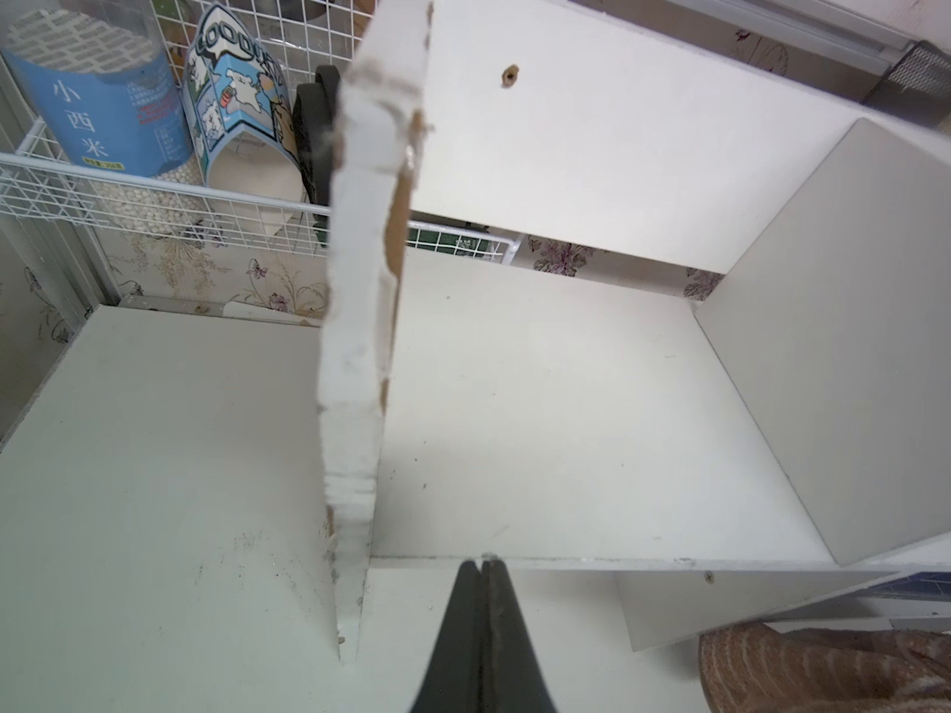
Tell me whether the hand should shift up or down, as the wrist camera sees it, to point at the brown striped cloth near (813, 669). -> down
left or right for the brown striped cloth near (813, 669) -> right
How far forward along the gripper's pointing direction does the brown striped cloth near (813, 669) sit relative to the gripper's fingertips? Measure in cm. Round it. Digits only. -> 6
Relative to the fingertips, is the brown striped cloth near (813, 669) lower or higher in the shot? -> lower
